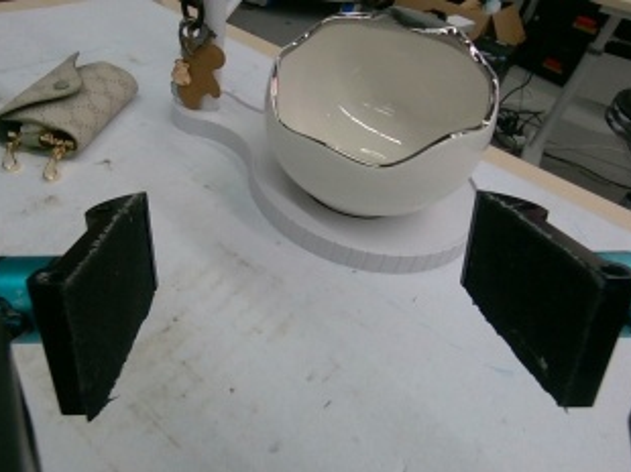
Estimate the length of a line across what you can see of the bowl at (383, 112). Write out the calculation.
True size ≈ 12.5 cm
Edges: (268, 120), (497, 105)
Size in the image = √((497 - 268)² + (120 - 105)²) = 229 px
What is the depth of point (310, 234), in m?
0.268
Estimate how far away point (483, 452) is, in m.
0.193
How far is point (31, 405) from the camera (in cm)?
18.4
